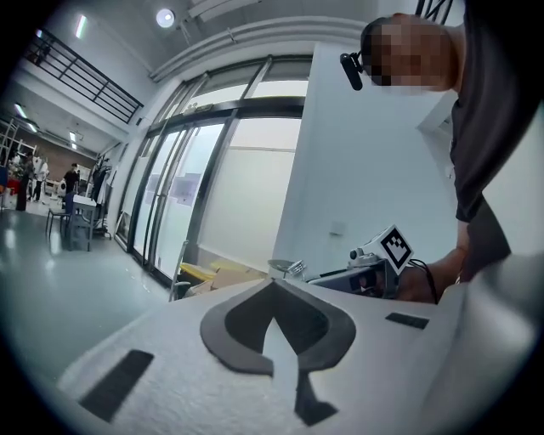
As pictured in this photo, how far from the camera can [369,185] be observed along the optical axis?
756 mm

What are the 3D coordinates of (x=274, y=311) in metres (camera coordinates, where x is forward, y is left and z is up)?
(0.096, -0.003, -0.083)

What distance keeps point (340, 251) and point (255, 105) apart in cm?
187.0

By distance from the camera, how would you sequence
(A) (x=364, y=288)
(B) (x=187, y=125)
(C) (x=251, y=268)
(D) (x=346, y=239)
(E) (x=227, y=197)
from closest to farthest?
(A) (x=364, y=288) → (D) (x=346, y=239) → (C) (x=251, y=268) → (E) (x=227, y=197) → (B) (x=187, y=125)

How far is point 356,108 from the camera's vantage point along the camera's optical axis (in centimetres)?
83.5

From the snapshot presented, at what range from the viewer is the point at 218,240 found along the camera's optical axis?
1328 millimetres

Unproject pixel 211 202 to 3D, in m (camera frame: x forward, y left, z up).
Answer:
(1.412, 0.693, 0.156)

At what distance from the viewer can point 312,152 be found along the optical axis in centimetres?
87.1

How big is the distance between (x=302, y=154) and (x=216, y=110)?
163.7cm

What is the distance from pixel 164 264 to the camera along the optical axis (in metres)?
1.45

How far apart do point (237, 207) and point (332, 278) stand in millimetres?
1255

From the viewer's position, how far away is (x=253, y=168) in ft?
4.43

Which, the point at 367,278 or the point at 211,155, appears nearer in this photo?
the point at 367,278

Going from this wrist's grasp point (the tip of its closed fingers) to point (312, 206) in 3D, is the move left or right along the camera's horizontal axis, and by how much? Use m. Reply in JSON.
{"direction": "right", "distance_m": 0.267}

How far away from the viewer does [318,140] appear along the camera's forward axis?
87.3cm

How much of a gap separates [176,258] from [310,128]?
205.4 centimetres

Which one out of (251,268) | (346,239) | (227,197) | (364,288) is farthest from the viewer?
(227,197)

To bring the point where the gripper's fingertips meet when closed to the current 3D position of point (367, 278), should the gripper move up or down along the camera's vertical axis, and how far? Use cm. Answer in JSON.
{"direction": "down", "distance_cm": 3.9}

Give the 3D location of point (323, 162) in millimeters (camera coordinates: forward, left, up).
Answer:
(846, -377, 384)

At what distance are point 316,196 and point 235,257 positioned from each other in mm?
965

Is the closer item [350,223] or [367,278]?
[367,278]

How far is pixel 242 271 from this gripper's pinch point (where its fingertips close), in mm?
1270

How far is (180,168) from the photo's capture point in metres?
1.59

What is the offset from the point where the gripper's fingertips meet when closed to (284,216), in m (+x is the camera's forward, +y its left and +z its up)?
(0.730, -0.081, 0.052)

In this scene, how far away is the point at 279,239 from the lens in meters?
0.82

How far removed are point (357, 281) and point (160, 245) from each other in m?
2.21

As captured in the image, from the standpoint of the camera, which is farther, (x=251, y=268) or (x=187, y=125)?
(x=187, y=125)
